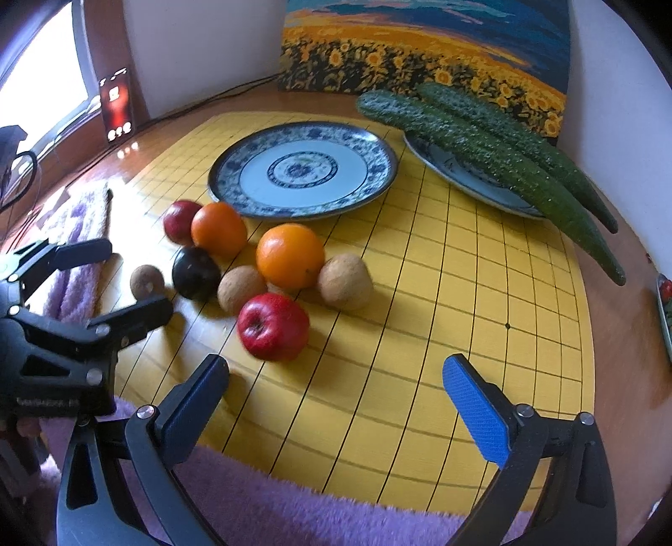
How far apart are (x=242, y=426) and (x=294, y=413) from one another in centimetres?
2.5

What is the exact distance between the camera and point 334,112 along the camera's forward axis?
285mm

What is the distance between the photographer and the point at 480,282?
0.14 metres

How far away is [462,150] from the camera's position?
164mm

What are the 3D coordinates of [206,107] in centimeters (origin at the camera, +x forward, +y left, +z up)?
(34.6, 23.6, 31.5)

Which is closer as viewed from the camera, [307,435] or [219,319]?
[307,435]

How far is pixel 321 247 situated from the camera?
0.12m

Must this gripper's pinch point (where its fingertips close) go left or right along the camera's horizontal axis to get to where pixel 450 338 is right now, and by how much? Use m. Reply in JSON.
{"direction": "right", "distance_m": 0.057}

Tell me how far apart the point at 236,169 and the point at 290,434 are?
197 mm

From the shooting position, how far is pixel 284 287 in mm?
120

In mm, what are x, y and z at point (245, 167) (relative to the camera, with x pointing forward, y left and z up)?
(195, 77, 97)

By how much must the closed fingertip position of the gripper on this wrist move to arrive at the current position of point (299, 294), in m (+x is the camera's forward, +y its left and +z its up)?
(0.006, 0.021, 0.030)

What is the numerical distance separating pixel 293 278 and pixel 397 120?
0.17 meters

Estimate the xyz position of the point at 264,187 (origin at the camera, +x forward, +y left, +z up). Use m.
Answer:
(0.179, 0.054, 0.070)

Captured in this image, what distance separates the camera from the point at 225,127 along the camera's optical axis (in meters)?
0.26

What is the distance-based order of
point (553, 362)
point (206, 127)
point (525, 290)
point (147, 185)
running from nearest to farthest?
point (553, 362), point (525, 290), point (147, 185), point (206, 127)

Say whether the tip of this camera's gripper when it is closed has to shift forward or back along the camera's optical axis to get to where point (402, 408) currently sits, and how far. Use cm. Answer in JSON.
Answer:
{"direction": "back", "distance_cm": 2.5}

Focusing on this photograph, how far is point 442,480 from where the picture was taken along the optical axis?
84 millimetres

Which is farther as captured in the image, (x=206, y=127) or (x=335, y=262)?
(x=206, y=127)

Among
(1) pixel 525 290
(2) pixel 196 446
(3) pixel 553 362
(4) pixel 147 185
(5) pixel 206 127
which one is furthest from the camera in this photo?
(5) pixel 206 127

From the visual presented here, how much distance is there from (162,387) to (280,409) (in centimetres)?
6.5

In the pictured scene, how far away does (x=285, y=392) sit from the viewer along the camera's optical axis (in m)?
0.11

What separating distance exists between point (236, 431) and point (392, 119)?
248 mm

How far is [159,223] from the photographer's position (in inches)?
6.65

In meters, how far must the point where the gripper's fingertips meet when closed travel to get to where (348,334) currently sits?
0.01

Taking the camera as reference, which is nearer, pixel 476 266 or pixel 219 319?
pixel 219 319

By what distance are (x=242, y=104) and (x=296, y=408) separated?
0.43 meters
